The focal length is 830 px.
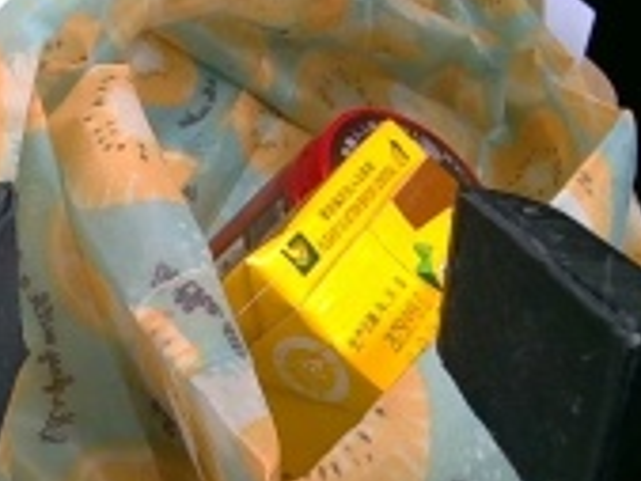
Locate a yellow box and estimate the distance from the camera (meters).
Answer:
(343,274), 0.149 meters

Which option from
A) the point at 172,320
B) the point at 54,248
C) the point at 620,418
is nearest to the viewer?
the point at 620,418

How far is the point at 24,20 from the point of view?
143 millimetres

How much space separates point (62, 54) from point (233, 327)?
6.6cm

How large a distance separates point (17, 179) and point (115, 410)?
5.0 centimetres

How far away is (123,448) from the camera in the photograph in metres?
0.162

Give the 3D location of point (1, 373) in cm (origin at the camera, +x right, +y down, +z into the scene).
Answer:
(-3.7, 1.6, 9.2)

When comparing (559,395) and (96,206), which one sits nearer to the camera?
(559,395)

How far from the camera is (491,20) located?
0.309m

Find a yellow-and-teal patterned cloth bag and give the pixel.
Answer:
[108, 66]

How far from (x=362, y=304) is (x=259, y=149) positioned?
0.586ft

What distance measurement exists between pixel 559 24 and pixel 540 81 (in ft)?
0.893

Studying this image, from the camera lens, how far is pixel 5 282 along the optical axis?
9.5 centimetres

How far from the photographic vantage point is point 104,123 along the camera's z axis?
15.0 cm

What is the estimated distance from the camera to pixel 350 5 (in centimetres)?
29.9

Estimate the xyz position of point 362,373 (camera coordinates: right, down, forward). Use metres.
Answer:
(0.006, 0.022, 0.142)

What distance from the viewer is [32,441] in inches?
6.22

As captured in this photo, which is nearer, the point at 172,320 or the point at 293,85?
the point at 172,320

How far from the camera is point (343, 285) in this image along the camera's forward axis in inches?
5.82
